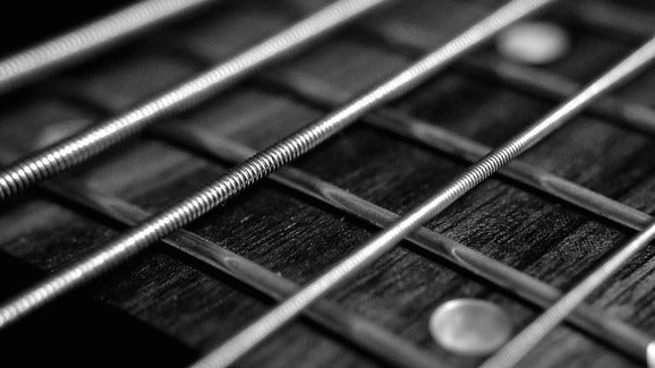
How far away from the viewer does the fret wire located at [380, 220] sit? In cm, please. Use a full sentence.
The picture puts the fret wire located at [380, 220] at a depth of 11.8 cm.
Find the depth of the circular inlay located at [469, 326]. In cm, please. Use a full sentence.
The depth of the circular inlay located at [469, 326] is 11.0 cm.
